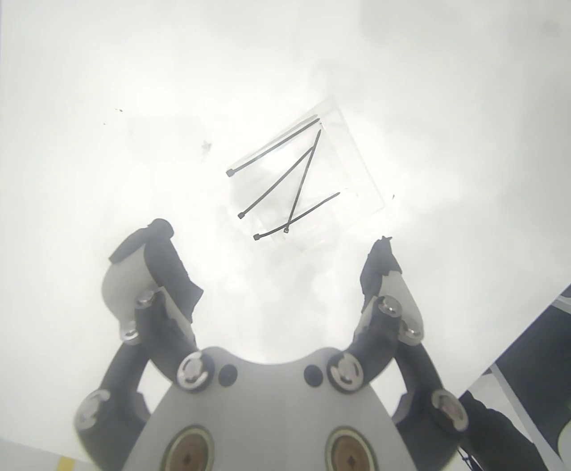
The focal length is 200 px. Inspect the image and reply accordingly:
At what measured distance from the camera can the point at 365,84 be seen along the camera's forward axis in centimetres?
17.4

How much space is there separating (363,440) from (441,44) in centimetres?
26.5

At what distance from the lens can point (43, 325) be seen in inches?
9.80

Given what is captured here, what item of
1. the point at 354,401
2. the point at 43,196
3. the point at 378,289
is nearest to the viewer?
the point at 354,401

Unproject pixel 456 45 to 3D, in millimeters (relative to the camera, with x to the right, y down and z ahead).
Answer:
(150, -156, 165)

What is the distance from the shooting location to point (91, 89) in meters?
0.178

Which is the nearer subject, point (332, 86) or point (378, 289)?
point (378, 289)

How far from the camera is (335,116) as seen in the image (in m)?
0.181

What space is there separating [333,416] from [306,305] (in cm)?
18.6

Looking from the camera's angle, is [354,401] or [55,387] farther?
[55,387]

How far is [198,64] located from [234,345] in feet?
0.976

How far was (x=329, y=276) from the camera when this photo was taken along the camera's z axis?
0.222 metres

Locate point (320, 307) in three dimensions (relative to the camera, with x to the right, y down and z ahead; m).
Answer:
(0.054, 0.086, 0.232)

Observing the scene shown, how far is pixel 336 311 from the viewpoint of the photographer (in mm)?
233

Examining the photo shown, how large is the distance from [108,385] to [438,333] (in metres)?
0.313

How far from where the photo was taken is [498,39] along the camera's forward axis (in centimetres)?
16.3

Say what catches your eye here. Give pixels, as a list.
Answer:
- clear square tray (362, 174)

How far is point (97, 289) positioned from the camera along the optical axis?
23.3 centimetres
